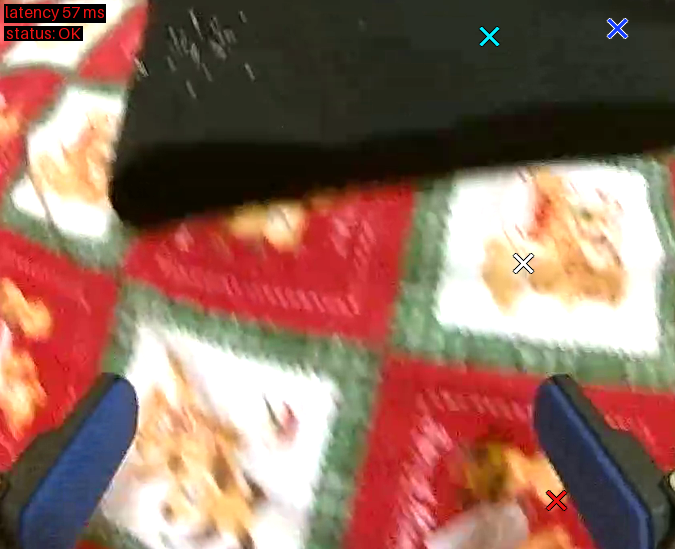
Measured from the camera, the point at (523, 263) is 147 mm away.
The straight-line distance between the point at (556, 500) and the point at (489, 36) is 158 mm.
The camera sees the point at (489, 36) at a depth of 161 mm.
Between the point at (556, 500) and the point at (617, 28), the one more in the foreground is the point at (556, 500).
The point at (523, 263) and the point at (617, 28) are 108 mm apart.
